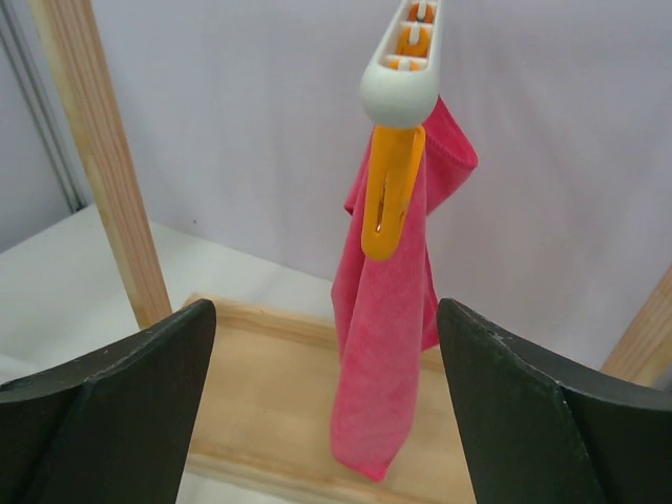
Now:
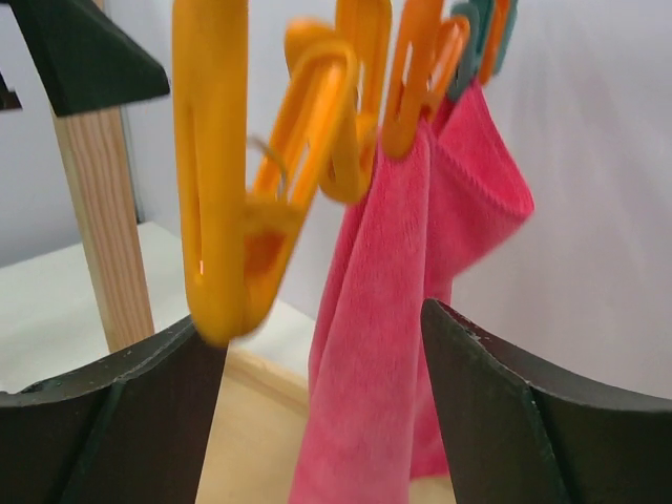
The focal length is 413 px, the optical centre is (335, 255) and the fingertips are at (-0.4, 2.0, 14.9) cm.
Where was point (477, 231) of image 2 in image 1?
[444, 180]
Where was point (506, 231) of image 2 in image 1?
[462, 178]
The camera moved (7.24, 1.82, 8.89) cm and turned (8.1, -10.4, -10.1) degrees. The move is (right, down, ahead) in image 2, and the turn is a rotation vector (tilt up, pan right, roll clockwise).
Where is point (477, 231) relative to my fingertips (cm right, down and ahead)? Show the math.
Same point in image 1: (444, 180)
Lens distortion: small
With the camera's turn undone = (444, 180) rotated by (-8.1, 10.4, 10.1) degrees = (534, 264)
Disparity in x = 534 - 477 = 57 px
Pixels from centre = 534 - 335 = 199 px
Depth = (focal length · move right - pixels from centre · move ahead) / disparity = (413 · 7.24 - 199 · 8.89) / 57 = (2990.12 - 1769.11) / 57 = 1221.01 / 57 = 21.4 cm
Right of the camera = (x - centre x) · depth / focal length = (477 - 335) · 21.4 / 413 = 7.4 cm
Down from the camera = (y - centre y) · depth / focal length = (231 - 255) · 21.4 / 413 = -1.2 cm
Offset = (right, down, depth) - fingertips = (7.4, -1.2, 21.4) - (-0.4, 2.0, 14.9) = (7.8, -3.2, 6.5) cm
Is that point where the fingertips would close? no
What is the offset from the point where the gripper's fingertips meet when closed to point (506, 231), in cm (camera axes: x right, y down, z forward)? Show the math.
Same point in image 1: (462, 178)
Lens distortion: small
With the camera's turn undone = (462, 178) rotated by (-8.1, 10.4, 10.1) degrees = (555, 265)
Disparity in x = 555 - 506 = 49 px
Pixels from centre = 555 - 335 = 220 px
Depth = (focal length · move right - pixels from centre · move ahead) / disparity = (413 · 7.24 - 220 · 8.89) / 49 = (2990.12 - 1955.8) / 49 = 1034.32 / 49 = 21.1 cm
Right of the camera = (x - centre x) · depth / focal length = (506 - 335) · 21.1 / 413 = 8.7 cm
Down from the camera = (y - centre y) · depth / focal length = (231 - 255) · 21.1 / 413 = -1.2 cm
Offset = (right, down, depth) - fingertips = (8.7, -1.2, 21.1) - (-0.4, 2.0, 14.9) = (9.1, -3.2, 6.2) cm
Is that point where the fingertips would close? no
